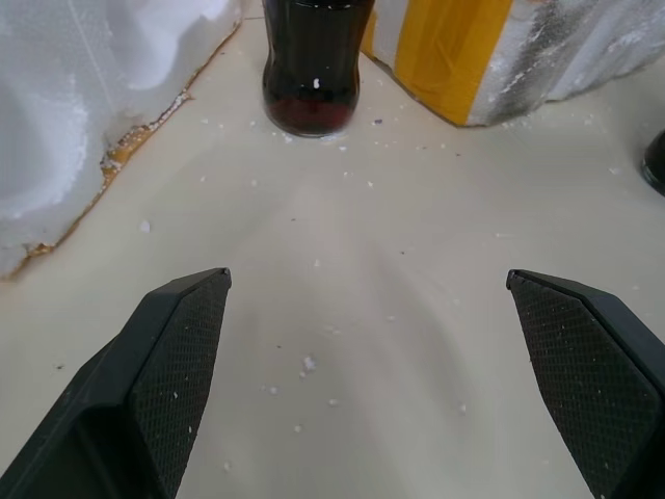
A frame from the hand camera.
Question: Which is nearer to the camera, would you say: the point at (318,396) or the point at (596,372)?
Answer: The point at (596,372), by the look of it.

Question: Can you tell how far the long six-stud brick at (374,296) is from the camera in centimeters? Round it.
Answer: I can't see the long six-stud brick here.

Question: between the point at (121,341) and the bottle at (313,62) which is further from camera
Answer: I think the bottle at (313,62).

